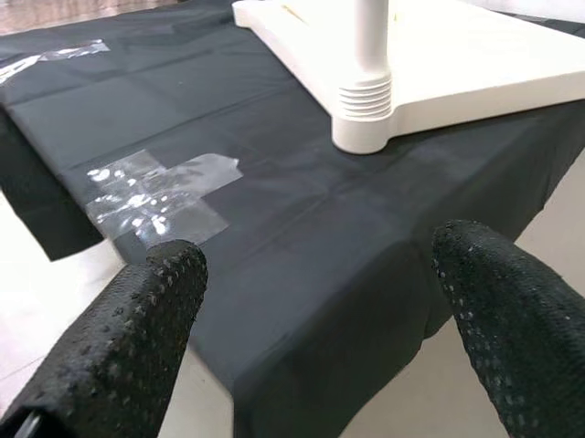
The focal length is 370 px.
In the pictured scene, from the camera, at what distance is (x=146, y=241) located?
257 mm

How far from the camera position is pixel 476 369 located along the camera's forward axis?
3.21 inches

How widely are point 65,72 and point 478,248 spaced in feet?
1.936

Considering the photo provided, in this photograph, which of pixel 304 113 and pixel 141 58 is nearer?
pixel 304 113

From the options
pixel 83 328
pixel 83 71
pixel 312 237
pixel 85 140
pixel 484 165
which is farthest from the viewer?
pixel 83 71

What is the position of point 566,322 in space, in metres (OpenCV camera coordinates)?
(0.044, 0.017, 0.060)

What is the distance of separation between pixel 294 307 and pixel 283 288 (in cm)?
1.5

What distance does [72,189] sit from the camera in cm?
30.9

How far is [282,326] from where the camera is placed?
206 mm

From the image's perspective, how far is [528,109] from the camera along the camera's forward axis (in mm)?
369

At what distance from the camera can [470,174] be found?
11.59 inches

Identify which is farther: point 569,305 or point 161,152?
point 161,152

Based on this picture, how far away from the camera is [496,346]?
0.075m

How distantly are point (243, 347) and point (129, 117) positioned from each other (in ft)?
1.000

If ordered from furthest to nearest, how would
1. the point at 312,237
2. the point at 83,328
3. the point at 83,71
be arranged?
1. the point at 83,71
2. the point at 312,237
3. the point at 83,328

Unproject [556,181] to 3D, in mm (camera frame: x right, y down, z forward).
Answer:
(290, -43, 417)

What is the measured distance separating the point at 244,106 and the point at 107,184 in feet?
0.547

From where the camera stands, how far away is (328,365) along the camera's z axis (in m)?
0.226

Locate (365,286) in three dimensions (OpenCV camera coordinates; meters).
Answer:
(0.041, 0.041, 0.228)

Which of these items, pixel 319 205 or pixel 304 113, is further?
pixel 304 113

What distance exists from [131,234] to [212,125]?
6.13 inches

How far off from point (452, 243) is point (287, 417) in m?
0.169

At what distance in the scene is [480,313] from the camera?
0.263 ft
